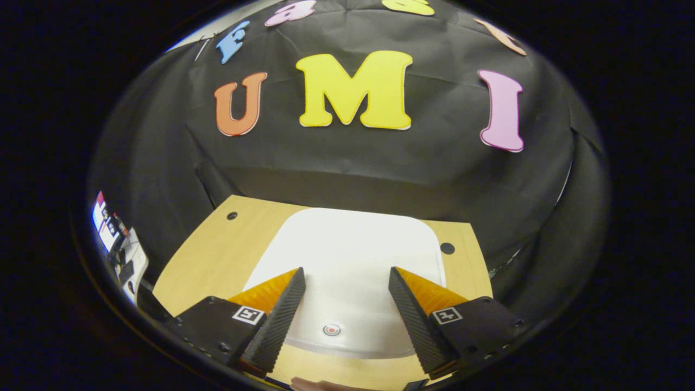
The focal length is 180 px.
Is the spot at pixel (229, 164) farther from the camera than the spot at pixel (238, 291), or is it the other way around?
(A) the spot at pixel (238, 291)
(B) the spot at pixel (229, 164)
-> B
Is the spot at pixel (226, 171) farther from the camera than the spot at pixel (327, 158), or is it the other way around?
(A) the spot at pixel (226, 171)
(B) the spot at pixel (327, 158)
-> A
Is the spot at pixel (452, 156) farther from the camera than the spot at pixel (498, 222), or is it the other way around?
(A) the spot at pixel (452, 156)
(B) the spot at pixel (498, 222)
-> B
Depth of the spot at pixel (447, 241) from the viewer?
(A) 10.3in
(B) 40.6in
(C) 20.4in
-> C
